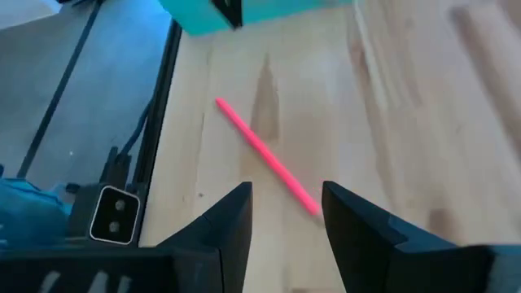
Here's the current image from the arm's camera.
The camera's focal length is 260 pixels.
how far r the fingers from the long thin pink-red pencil 5.0 in
